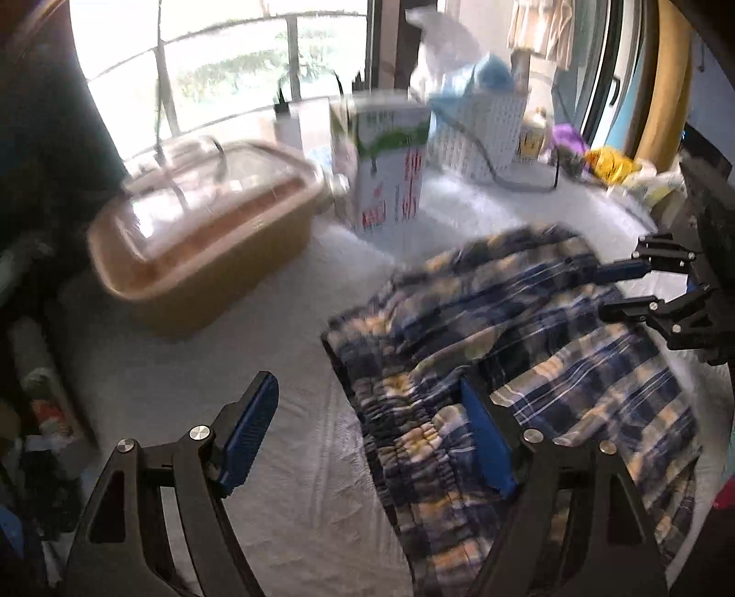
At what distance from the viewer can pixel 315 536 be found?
0.321ft

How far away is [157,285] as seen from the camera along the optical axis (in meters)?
0.12

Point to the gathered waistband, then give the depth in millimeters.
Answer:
(414, 413), 110 millimeters

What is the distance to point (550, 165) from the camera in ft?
1.17

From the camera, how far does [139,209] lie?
140 millimetres

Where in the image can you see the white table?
[257,368]

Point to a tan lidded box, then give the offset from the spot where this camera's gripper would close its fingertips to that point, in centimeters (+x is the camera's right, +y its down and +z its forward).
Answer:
[202,230], offset (-9.3, -7.7, 1.0)

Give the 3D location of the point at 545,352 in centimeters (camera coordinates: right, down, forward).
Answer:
(10.0, 2.7, 13.1)

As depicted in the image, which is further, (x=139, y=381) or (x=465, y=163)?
(x=465, y=163)

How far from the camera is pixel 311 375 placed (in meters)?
0.15

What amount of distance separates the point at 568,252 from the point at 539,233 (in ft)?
0.10

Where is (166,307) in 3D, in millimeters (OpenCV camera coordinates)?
(-110, 2, 129)

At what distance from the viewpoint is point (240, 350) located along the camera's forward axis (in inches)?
6.22

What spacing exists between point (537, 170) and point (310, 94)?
1698 millimetres

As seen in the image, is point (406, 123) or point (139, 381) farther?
point (406, 123)

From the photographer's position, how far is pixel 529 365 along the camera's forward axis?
0.421 feet

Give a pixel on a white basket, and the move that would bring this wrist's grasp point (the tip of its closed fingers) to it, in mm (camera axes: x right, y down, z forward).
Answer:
(483, 133), offset (127, -216, 111)

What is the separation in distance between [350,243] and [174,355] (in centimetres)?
15.6

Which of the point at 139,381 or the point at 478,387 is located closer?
the point at 478,387

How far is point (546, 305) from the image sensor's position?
0.14m

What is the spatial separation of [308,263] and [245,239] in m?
0.07
